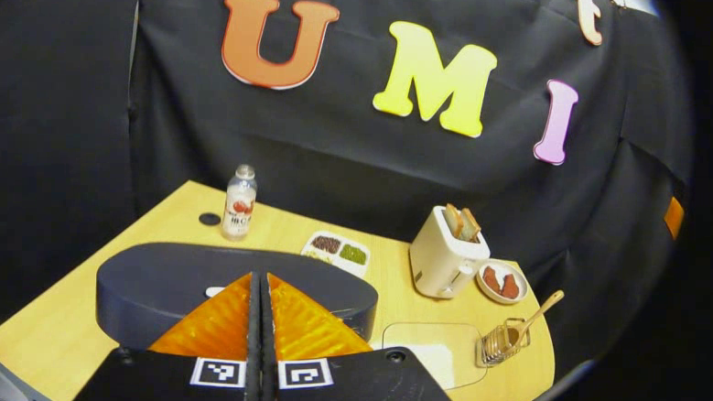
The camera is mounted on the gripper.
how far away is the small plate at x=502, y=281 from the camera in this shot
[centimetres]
70.5 cm
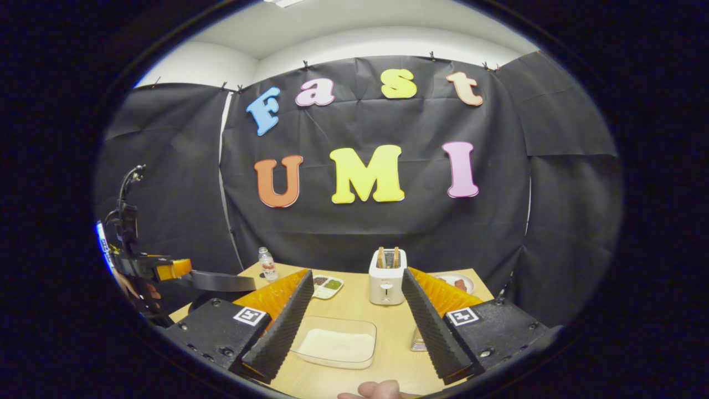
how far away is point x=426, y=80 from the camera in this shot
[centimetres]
72.6 cm
